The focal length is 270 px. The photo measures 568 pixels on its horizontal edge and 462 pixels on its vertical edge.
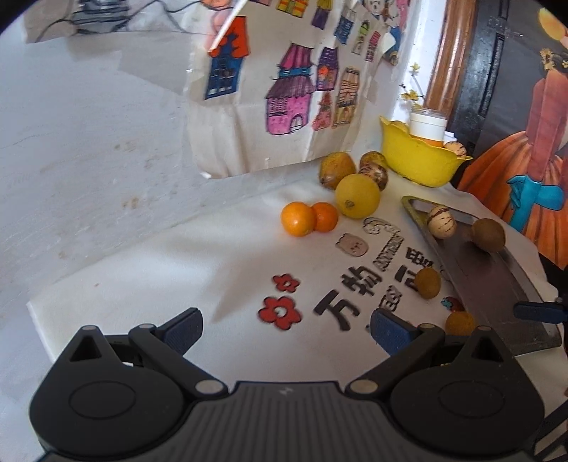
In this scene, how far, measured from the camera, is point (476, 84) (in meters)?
0.55

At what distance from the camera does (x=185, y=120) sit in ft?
0.63

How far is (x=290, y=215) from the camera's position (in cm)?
25.3

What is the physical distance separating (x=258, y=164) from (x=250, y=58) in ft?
0.37

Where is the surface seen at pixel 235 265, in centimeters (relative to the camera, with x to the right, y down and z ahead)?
(-4.2, 1.5, 21.5)

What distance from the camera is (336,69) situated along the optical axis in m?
0.30

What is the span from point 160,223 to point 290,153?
7.01 inches

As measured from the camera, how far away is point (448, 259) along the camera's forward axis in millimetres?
293

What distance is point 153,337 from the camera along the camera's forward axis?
0.274 ft

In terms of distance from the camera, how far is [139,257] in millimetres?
195

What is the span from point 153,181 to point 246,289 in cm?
12.0

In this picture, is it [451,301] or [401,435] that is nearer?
[401,435]

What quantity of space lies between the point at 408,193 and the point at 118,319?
47.2 cm

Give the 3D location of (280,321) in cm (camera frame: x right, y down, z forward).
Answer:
(-0.4, 5.2, 18.0)

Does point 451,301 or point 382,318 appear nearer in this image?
point 382,318

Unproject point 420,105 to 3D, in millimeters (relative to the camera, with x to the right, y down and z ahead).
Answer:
(285, -301, 448)

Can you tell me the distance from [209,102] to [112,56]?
99 millimetres

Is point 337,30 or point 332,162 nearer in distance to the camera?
point 337,30

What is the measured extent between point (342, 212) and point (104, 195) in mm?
253

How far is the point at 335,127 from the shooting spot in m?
0.37

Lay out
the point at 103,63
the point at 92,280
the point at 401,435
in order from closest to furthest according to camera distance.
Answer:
the point at 401,435 → the point at 103,63 → the point at 92,280

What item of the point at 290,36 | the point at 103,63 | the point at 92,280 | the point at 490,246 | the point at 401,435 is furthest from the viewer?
the point at 490,246

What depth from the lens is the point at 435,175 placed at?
0.46 metres
